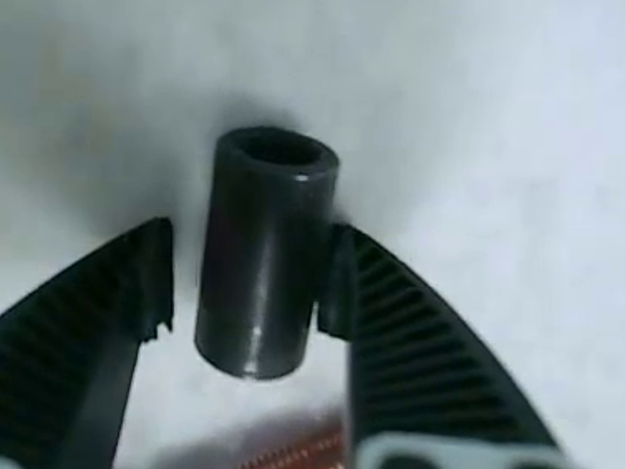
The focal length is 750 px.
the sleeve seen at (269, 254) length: 4.0 cm
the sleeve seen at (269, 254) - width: 1.9 cm
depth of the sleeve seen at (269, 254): 11.0 cm
